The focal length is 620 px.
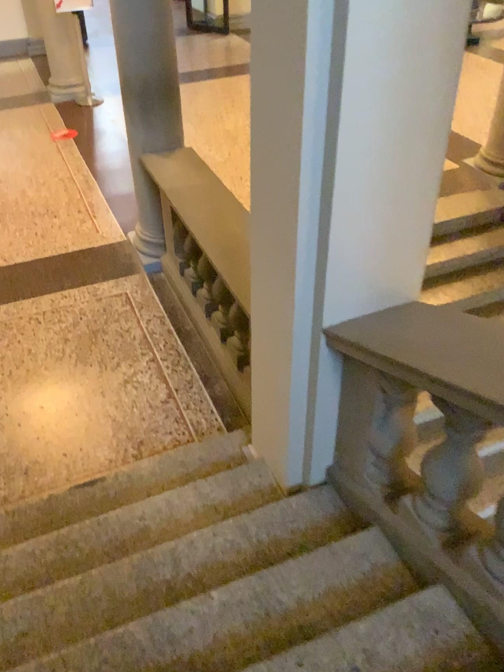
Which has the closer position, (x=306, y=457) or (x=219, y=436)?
(x=306, y=457)

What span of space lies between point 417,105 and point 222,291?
2.07 metres

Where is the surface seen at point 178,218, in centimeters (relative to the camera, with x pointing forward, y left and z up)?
(360, 43, 69)

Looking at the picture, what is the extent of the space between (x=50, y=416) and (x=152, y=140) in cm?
196

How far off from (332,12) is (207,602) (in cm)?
174

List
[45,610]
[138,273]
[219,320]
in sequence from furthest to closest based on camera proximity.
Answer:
1. [138,273]
2. [219,320]
3. [45,610]

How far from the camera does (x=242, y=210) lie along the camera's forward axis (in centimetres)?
343

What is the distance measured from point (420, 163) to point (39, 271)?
3485 millimetres

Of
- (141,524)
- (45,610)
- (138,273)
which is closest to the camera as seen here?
(45,610)

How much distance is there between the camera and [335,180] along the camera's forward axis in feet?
5.70

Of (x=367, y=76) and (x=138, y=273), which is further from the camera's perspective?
(x=138, y=273)

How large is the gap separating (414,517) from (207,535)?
0.79 m

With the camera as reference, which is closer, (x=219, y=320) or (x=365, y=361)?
(x=365, y=361)

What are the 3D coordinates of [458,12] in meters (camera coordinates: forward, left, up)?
(1.59, -0.53, 0.84)

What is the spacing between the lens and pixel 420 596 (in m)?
1.90

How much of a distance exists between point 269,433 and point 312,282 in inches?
35.8

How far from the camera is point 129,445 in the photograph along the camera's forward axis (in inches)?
130

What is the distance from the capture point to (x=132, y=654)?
72.7 inches

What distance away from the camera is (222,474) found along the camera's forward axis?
9.38 ft

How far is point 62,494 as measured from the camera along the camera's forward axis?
2.90 meters

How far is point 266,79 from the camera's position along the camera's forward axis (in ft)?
5.80

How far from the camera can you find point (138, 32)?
3.80m

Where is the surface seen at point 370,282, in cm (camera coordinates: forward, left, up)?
(197, -38, 17)
